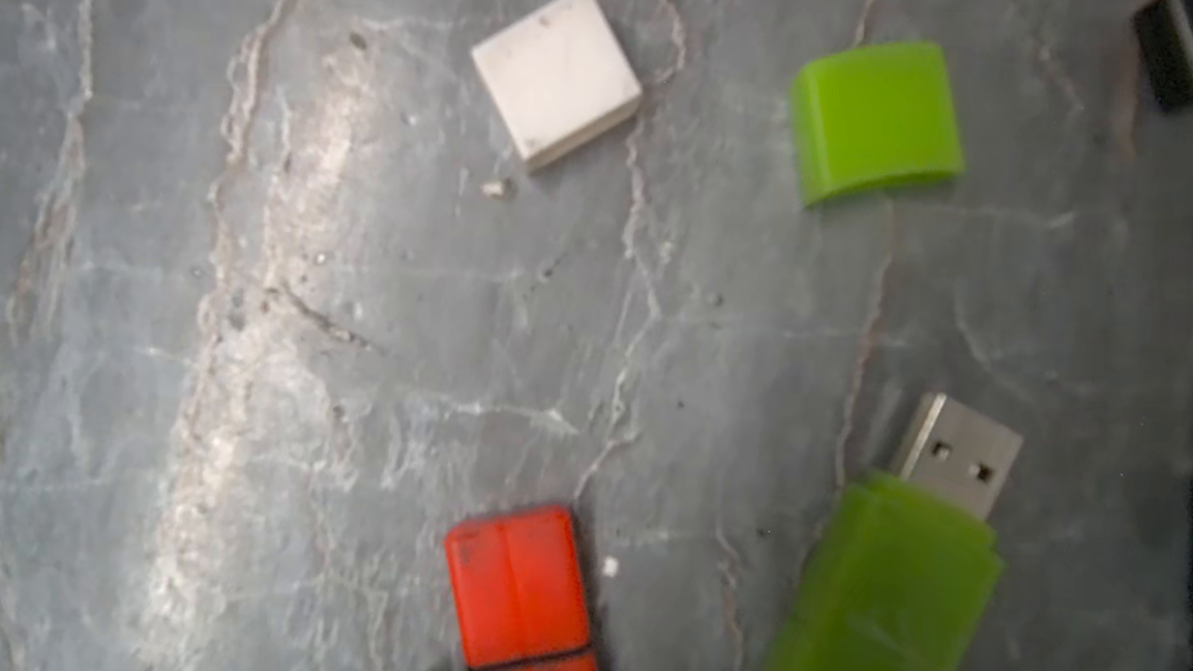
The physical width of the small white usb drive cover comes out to 1.8 centimeters.
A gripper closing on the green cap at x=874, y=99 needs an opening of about 2.0 centimeters.
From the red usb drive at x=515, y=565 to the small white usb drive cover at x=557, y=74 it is 5.9 centimeters.
